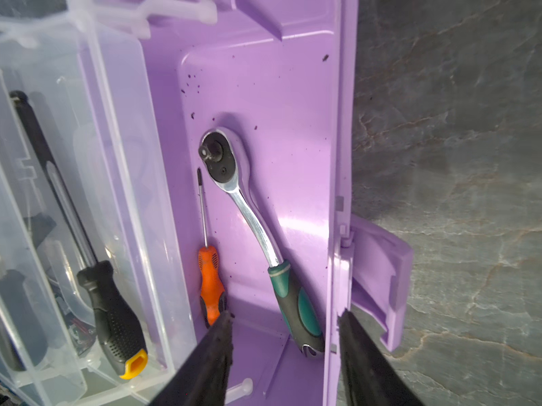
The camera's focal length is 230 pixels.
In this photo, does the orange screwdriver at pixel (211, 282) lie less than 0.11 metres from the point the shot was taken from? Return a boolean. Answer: False
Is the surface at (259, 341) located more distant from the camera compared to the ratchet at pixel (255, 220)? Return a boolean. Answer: True
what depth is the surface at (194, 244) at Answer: 212 millimetres or so.
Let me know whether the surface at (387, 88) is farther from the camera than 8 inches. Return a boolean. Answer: False
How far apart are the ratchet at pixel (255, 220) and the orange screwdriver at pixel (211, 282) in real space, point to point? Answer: 79 millimetres
